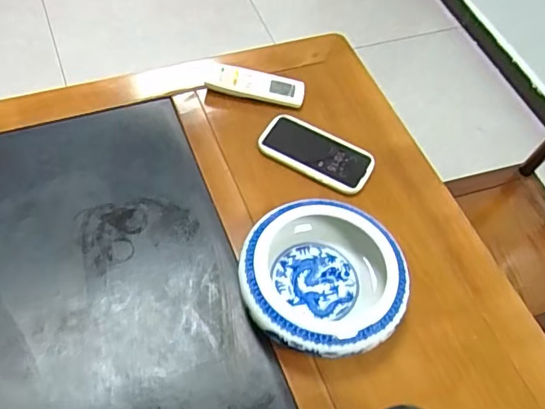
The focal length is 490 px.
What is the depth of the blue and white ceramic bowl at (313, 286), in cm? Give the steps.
Edges: (238, 277), (409, 277)
Physical span across the view ≈ 20.8 cm
Span in pixels = 409 - 238 = 171 px
Depth = focal length × physical span / span in pixels = 490 × 20.8 / 171 = 59.6 cm
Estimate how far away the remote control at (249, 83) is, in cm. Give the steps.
Edges: (205, 76), (304, 95)
Physical span across the view ≈ 15.6 cm
Span in pixels = √((304 - 205)² + (95 - 76)²) = 101 px
Depth = focal length × physical span / span in pixels = 490 × 15.6 / 101 = 75.7 cm
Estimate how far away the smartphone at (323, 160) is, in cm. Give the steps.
Edges: (264, 129), (368, 179)
Physical span across the view ≈ 16.7 cm
Span in pixels = √((368 - 264)² + (179 - 129)²) = 115 px
Depth = focal length × physical span / span in pixels = 490 × 16.7 / 115 = 71.2 cm
